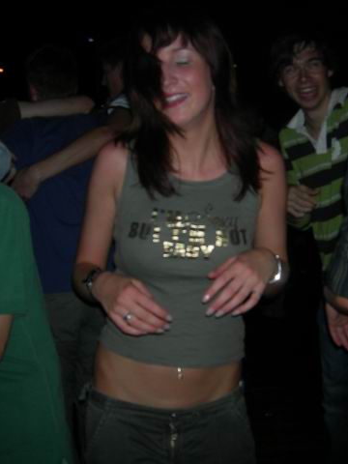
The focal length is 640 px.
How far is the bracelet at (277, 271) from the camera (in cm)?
117.0
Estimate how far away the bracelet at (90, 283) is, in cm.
117.0
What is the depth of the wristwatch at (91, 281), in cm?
117.0
